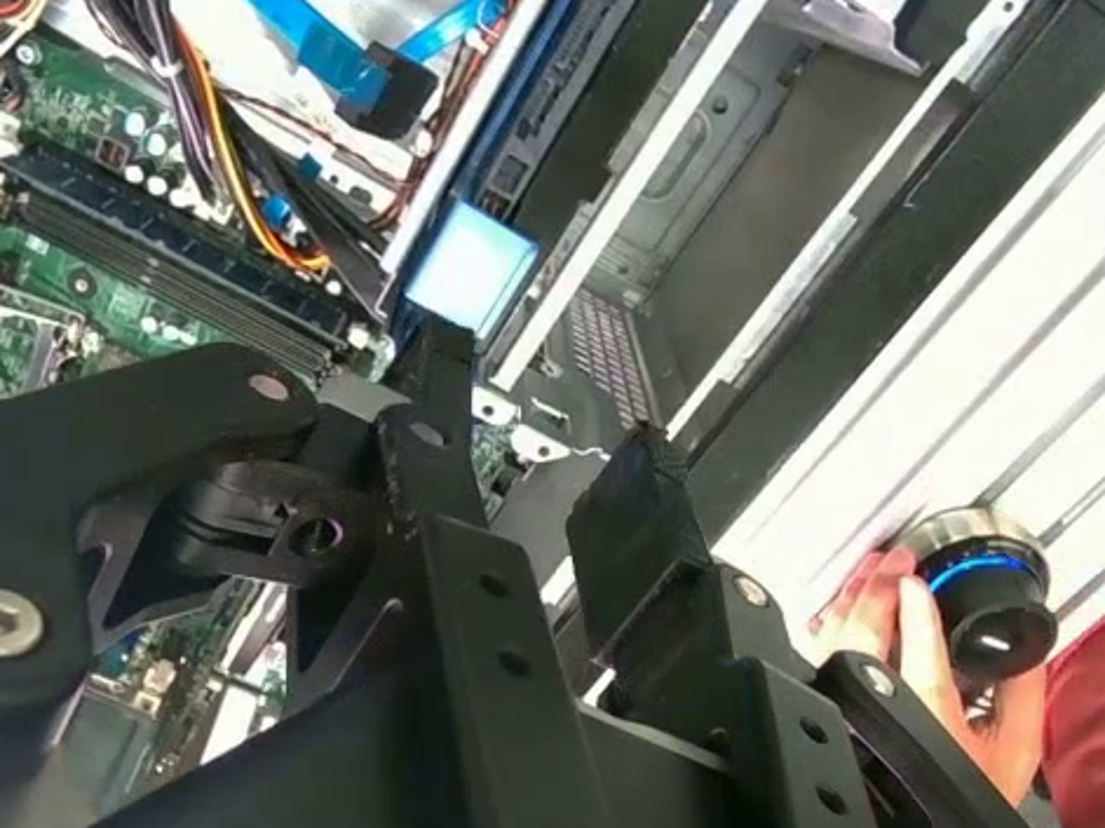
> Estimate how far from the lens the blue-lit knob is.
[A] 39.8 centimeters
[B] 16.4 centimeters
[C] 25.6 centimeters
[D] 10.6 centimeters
A
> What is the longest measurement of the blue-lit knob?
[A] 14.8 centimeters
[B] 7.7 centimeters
B
